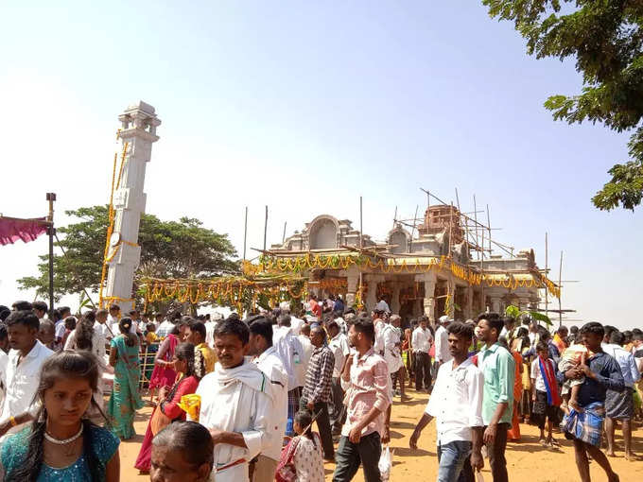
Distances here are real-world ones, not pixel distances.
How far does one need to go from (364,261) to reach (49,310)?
12142 millimetres

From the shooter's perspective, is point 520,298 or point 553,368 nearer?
point 553,368

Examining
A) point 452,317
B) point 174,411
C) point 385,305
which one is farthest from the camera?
point 452,317

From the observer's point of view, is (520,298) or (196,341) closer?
(196,341)

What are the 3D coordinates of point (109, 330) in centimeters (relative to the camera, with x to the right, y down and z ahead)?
(-445, 187, 1115)

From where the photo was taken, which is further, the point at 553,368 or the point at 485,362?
the point at 553,368

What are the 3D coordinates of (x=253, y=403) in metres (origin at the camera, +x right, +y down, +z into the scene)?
(-0.38, 0.92, 3.02)

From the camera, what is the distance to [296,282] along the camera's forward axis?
57.1 ft

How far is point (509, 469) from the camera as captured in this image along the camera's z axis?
718 cm

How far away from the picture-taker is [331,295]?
81.7 ft

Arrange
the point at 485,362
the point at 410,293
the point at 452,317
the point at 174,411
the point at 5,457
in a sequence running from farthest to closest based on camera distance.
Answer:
1. the point at 410,293
2. the point at 452,317
3. the point at 485,362
4. the point at 174,411
5. the point at 5,457

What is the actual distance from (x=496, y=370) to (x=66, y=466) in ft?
13.1

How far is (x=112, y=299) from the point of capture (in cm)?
1744

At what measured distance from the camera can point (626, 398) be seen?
758 cm

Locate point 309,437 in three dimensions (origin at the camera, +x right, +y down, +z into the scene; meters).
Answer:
(-0.10, 1.69, 4.57)

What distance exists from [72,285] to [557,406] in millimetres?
30737

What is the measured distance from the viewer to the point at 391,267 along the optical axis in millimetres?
21828

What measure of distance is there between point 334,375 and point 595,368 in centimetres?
409

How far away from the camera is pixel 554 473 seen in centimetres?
699

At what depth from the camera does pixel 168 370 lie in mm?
7473

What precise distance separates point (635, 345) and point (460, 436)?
746 centimetres

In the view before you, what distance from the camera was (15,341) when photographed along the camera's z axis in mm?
3789

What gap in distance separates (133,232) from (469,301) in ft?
55.0
